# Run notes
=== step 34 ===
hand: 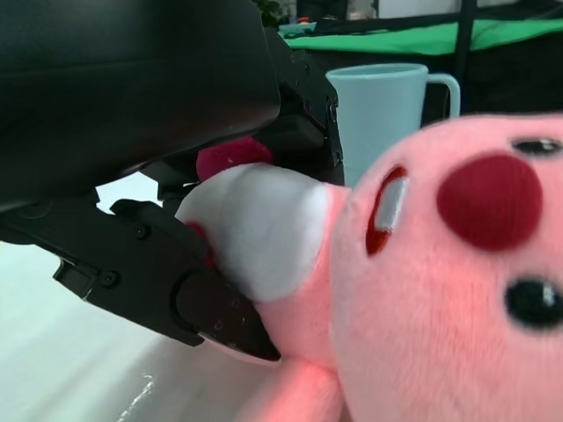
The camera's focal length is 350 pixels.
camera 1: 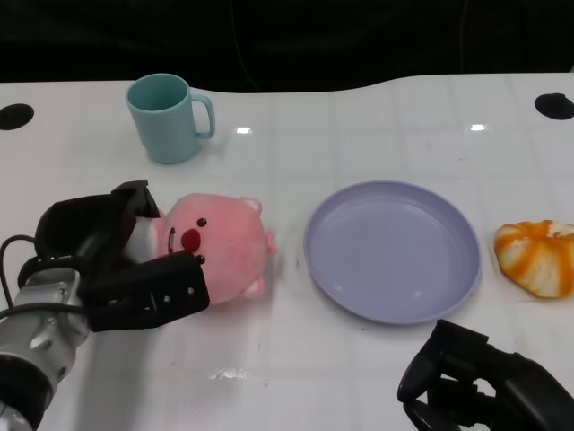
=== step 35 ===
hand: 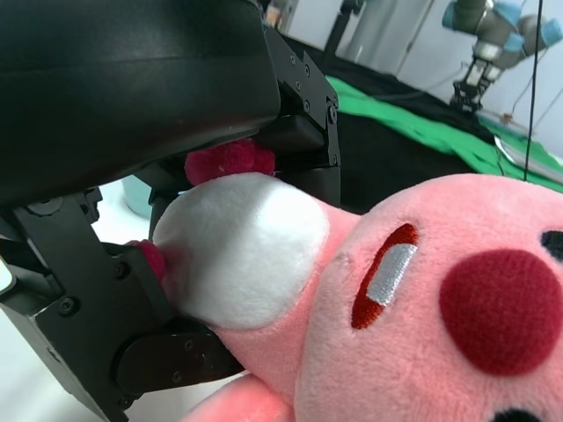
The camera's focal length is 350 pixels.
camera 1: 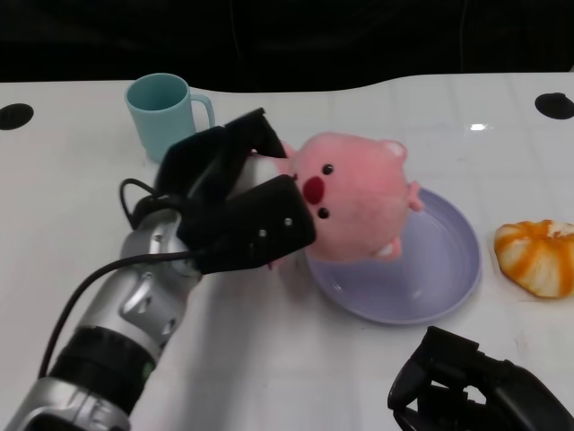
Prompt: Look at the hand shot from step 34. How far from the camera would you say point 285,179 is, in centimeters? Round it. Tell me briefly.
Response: Close to 12 centimeters.

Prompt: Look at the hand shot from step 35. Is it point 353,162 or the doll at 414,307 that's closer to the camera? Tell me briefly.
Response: Should be the doll at 414,307.

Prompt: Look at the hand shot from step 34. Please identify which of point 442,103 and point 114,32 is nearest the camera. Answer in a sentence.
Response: The closer one is point 114,32.

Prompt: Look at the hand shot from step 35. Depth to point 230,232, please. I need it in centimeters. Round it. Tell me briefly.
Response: About 10 centimeters.

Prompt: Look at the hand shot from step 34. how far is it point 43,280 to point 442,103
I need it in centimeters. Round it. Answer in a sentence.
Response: It's about 73 centimeters.

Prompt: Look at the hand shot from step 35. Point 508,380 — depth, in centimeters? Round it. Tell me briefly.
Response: Maybe 6 centimeters.

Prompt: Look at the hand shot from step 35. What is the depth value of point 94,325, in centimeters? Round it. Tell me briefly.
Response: Around 8 centimeters.

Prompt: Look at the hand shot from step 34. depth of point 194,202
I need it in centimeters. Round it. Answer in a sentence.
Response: The depth is 12 centimeters.

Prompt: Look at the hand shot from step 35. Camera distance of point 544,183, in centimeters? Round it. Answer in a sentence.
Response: The camera is 72 centimeters from point 544,183.

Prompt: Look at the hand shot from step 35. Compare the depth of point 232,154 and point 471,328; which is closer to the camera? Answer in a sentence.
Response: Point 471,328 sits closer.

